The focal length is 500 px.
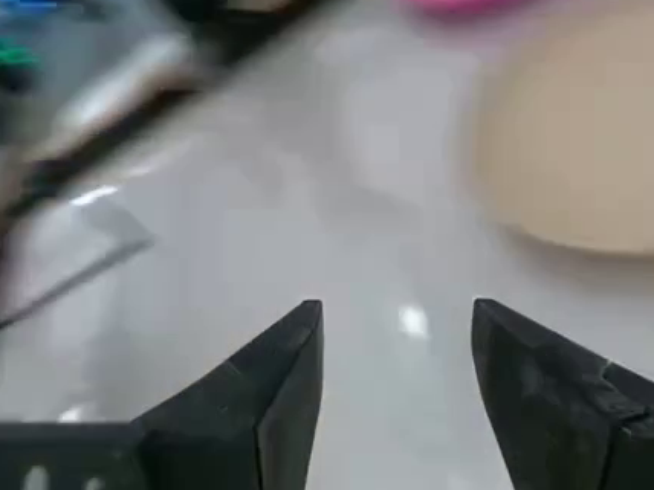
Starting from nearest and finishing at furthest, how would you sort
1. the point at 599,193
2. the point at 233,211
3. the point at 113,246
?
the point at 599,193, the point at 233,211, the point at 113,246

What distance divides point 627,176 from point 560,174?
0.037 meters

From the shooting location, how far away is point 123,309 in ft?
1.482

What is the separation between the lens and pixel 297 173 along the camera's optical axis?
430mm

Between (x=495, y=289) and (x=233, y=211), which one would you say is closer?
(x=495, y=289)

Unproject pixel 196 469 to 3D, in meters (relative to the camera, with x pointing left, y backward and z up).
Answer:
(0.012, -0.045, -0.020)

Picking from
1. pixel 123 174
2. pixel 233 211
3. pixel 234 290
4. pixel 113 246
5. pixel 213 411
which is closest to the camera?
pixel 213 411

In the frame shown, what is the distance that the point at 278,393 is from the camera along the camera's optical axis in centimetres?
6.9

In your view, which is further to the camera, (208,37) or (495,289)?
(208,37)

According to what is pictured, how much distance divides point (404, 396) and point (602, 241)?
0.445 feet

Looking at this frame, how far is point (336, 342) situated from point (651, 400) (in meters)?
0.259

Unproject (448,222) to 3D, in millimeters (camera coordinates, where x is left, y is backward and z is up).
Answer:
(-80, -319, 15)

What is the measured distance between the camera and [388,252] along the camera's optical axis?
0.331m

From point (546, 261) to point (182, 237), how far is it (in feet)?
1.057

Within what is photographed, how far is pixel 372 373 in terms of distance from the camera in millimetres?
288

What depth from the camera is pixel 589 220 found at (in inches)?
10.62

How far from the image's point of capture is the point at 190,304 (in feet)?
1.338

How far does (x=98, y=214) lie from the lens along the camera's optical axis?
578mm

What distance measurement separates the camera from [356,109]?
0.437 m

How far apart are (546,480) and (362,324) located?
0.787ft

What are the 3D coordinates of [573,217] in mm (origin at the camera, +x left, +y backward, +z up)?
(-142, -275, 16)

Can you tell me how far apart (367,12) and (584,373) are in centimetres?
52.7

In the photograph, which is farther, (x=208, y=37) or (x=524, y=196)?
(x=208, y=37)
